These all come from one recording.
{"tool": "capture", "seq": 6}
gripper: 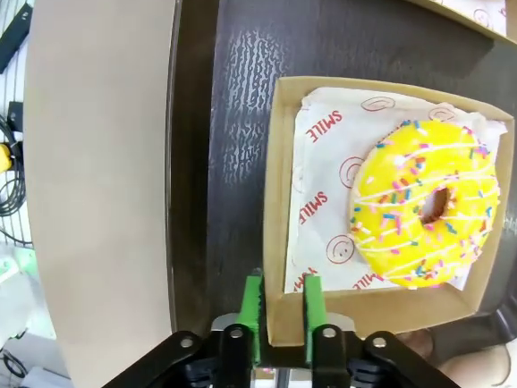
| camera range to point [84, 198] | 40.8cm |
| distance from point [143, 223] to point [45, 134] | 19.7cm |
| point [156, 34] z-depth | 36.2cm |
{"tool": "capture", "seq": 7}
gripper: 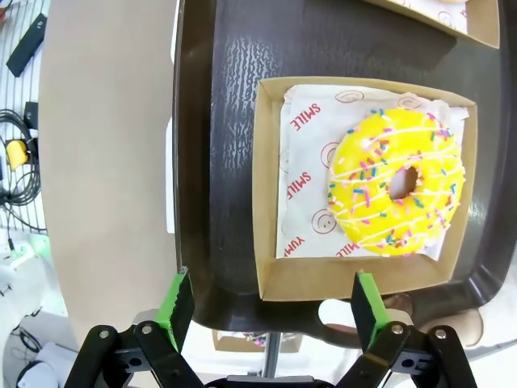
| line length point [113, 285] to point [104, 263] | 4.5cm |
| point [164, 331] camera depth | 9.3cm |
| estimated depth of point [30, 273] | 52.3cm |
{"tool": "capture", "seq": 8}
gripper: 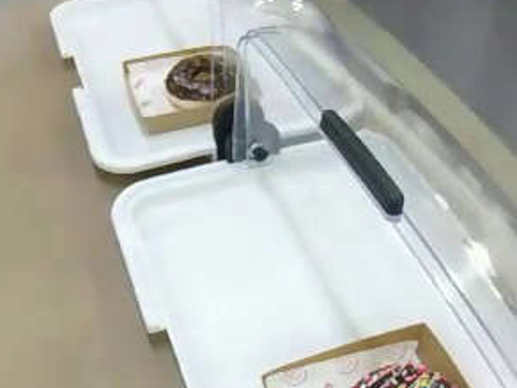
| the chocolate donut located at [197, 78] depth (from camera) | 76.4cm |
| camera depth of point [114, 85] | 80.5cm |
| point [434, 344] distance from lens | 47.3cm |
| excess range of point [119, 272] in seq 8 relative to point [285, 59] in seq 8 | 7.8cm |
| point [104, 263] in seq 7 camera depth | 43.6cm |
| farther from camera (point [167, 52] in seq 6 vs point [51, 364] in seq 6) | Point [51, 364] in seq 6 |
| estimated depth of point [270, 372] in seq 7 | 24.9cm |
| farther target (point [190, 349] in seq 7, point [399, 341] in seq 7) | Point [190, 349] in seq 7 |
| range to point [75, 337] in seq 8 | 51.8cm |
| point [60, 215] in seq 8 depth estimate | 63.3cm |
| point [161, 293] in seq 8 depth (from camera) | 54.6cm |
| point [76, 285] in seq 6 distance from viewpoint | 43.9cm |
